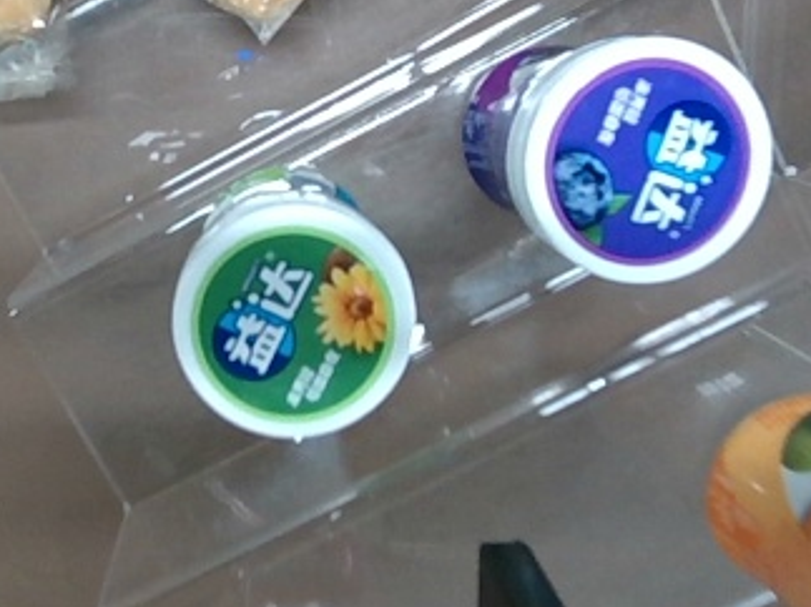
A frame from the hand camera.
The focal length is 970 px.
[request] Dragging the purple-lidded canister to the left in the image: away from the centre or toward the centre?
[reply] toward the centre
[request] Were the wrist camera rolled upside down about its lens axis, would the green gum show up to the left or right of the purple-lidded canister?
[reply] right
[request] A graduated filter darkens the photo progressively toward its bottom edge. Which of the green gum or the purple-lidded canister gets darkened more?
[reply] the green gum
